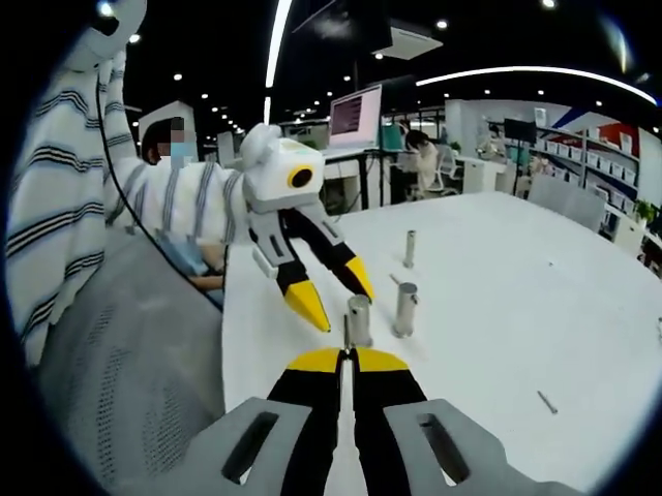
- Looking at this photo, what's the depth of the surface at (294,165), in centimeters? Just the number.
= 18.0
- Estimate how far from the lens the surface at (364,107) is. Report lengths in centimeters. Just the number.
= 67.1
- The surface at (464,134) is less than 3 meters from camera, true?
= No
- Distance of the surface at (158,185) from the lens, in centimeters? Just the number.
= 19.6
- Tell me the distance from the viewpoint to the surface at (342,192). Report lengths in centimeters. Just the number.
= 243.0
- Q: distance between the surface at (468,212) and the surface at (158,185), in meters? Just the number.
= 0.736
